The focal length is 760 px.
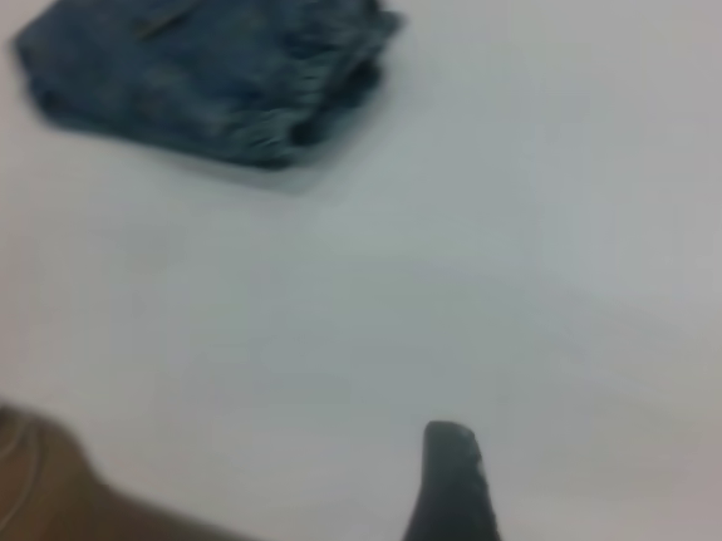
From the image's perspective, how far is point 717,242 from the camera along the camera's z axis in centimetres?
49.2

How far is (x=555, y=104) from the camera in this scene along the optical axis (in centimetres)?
56.4

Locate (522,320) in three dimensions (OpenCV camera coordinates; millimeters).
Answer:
(99, 31, 469)

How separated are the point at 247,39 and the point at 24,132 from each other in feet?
0.599

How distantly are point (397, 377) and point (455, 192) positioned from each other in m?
0.143

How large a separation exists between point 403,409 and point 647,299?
0.165 m

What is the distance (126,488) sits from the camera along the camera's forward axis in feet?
1.380

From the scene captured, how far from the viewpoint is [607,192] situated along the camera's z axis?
0.518 m

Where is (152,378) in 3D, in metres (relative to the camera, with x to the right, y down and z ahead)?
(-0.125, 0.065, 0.456)

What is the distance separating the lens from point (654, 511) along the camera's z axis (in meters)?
0.406

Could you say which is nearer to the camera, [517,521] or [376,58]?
[517,521]

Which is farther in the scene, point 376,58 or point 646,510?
point 376,58

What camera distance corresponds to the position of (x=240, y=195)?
53.0 centimetres

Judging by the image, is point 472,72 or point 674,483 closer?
point 674,483

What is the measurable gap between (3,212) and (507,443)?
37.0 centimetres

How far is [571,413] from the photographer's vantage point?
0.436 m

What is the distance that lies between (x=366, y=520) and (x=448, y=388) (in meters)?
0.089

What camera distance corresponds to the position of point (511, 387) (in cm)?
44.6

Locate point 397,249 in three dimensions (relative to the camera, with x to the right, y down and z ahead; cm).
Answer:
(2.4, -1.4, 50.0)

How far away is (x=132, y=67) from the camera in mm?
541

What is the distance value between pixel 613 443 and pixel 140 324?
0.944ft
